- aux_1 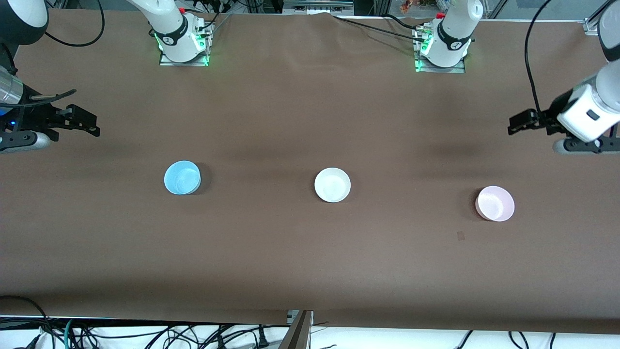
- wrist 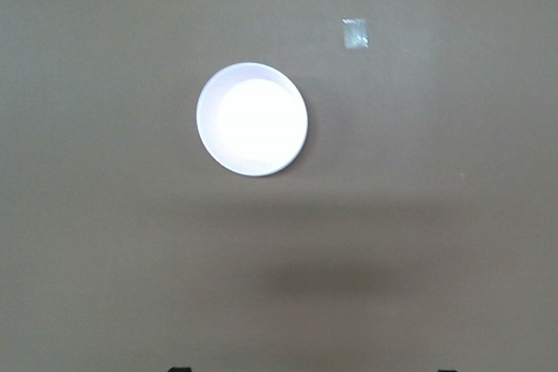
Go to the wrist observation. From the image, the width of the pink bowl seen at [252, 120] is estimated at 13 centimetres.
